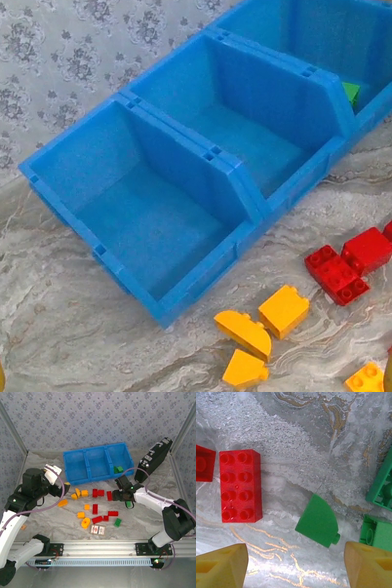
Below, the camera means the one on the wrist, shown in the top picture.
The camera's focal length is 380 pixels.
The forward distance from the fingertips along the tool axis to the tray seen at x=163, y=310 is 23 cm.
In the pointing direction, the distance still to close between the jaws and the yellow legos seen at x=284, y=310 is 23 cm.
To line the gripper up with the yellow legos seen at x=284, y=310, it needs to move 9 cm right.
To line up with the tray seen at x=163, y=310, the gripper must shift left.
